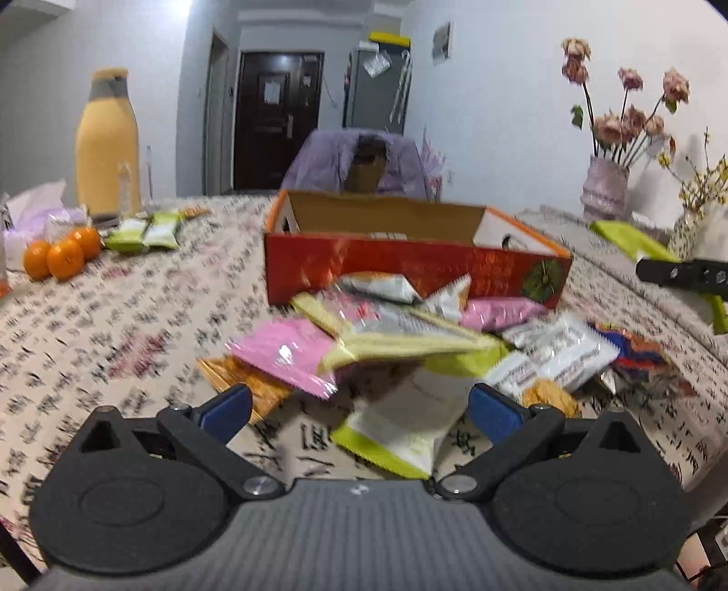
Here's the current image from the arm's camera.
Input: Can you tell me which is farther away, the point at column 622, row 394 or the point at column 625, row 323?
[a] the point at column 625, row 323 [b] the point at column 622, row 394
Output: a
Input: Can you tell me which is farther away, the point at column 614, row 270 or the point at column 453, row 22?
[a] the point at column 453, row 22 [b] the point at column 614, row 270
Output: a
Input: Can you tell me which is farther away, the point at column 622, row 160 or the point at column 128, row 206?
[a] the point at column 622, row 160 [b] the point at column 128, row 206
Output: a
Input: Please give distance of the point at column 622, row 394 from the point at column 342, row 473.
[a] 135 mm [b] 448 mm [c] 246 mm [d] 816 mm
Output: c
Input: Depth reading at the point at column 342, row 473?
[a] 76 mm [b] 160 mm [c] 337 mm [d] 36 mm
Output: b
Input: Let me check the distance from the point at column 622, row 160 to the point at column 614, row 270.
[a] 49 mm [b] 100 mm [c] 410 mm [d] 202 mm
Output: c
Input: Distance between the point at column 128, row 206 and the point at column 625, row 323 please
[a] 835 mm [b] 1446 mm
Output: a
